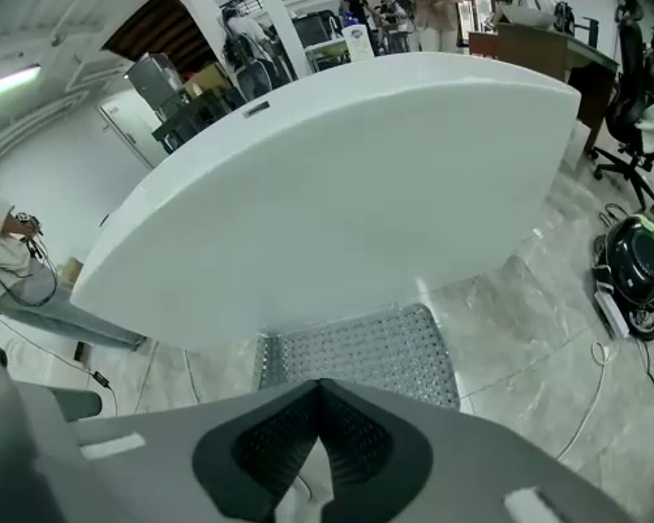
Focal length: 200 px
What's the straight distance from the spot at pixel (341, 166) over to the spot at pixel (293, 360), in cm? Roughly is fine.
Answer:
About 60 centimetres
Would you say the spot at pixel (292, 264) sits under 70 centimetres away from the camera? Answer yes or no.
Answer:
Yes
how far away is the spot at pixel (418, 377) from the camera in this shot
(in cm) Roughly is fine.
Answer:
About 48 centimetres
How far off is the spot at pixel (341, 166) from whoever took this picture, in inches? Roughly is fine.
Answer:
About 13 inches
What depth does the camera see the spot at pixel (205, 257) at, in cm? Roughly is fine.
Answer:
About 42 centimetres
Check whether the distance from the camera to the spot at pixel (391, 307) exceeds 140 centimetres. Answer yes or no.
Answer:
No
